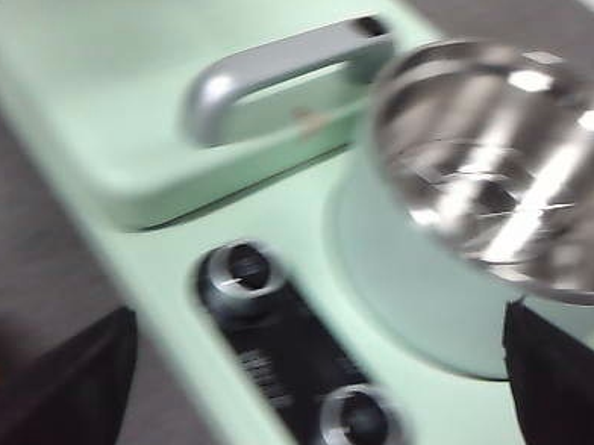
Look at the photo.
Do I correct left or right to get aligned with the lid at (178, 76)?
Left!
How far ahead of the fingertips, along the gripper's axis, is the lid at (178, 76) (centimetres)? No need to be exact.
That'd be 26 centimetres.
